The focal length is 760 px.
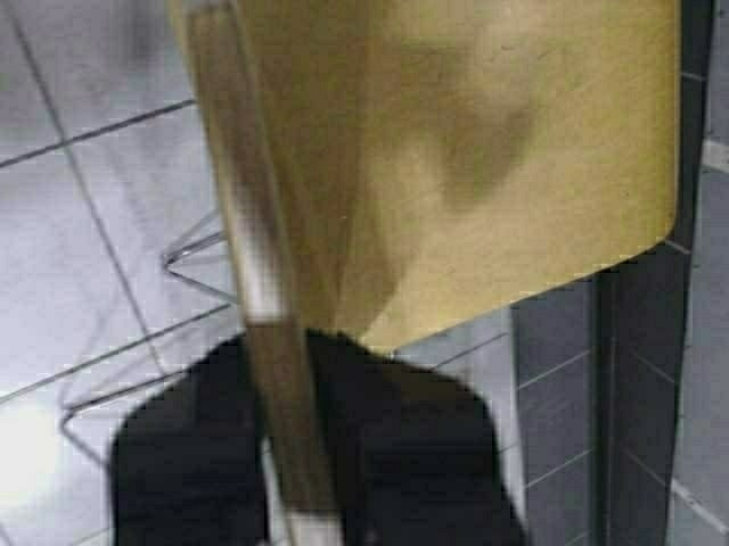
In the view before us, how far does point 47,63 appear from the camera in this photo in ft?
2.504

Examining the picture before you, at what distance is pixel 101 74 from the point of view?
2.598 ft

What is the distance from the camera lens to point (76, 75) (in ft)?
2.562

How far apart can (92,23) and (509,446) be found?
37.77 inches

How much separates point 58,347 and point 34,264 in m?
0.109

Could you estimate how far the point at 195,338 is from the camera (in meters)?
0.974

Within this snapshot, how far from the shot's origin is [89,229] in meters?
0.852

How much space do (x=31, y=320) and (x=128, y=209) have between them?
168 millimetres

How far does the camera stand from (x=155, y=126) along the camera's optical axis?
84.1 centimetres

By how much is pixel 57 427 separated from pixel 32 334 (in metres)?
0.133

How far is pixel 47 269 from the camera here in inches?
33.38

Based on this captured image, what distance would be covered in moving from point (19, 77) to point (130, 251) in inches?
8.78

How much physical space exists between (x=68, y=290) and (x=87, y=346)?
0.078 metres

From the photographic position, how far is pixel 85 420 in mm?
948

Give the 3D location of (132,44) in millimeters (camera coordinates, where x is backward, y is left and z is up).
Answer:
(-792, 242, 261)

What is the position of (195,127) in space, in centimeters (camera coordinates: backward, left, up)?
(-86.5, 19.2, 18.9)

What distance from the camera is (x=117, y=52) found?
790mm

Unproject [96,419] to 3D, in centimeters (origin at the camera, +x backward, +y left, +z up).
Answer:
(-95.3, 33.7, -16.0)
